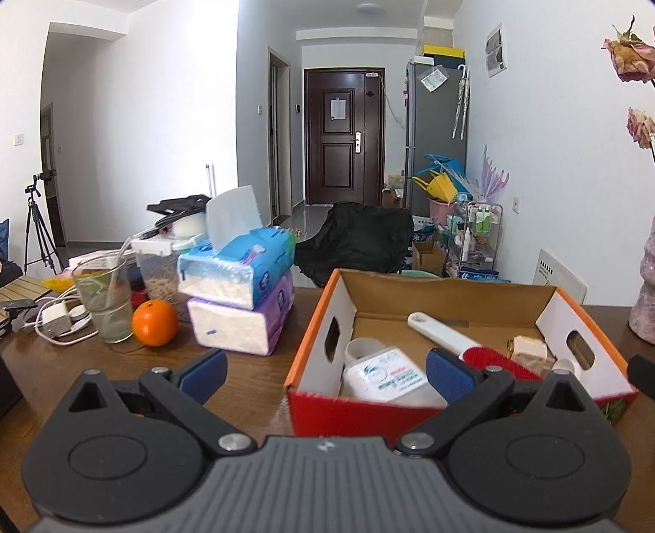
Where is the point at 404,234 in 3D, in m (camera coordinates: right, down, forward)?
(0.370, -0.156, 1.478)

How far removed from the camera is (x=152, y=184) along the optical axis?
2.581 meters

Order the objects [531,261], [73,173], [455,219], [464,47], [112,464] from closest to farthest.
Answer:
[112,464], [531,261], [455,219], [464,47], [73,173]

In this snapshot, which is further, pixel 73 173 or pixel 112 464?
pixel 73 173

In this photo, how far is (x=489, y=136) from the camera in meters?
1.857

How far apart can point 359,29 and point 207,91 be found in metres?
2.501

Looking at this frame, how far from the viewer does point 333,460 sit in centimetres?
5.3

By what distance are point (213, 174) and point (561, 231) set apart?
249.1 centimetres

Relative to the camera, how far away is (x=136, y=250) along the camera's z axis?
1.200 ft

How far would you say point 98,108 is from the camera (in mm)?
2354

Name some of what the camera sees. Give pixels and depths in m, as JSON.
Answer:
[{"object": "tissue packs", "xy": [246, 267], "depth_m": 0.307}, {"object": "box", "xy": [446, 300], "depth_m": 0.390}]

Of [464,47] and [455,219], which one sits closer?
[455,219]

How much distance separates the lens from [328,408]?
201 millimetres

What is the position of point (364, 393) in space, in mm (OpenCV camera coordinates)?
(30, 104, 242)

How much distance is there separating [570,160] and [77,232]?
4610 mm

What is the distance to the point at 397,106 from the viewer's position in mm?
3852

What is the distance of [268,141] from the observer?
313.7cm

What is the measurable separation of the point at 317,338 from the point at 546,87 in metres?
1.542
